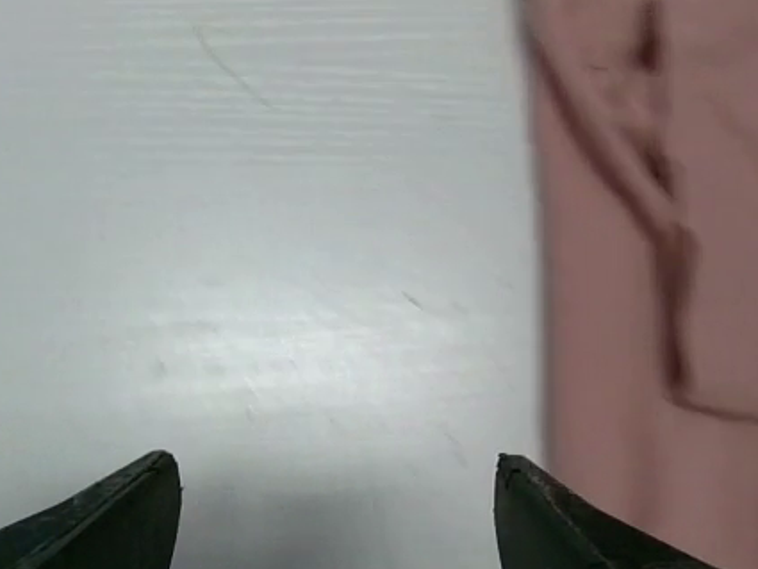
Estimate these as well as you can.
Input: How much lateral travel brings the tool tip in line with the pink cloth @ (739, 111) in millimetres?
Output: right 156 millimeters
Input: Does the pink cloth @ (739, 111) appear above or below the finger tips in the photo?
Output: above
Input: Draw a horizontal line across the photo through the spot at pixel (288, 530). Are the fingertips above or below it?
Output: above
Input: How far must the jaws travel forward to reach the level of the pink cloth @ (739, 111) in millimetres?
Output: around 181 millimeters
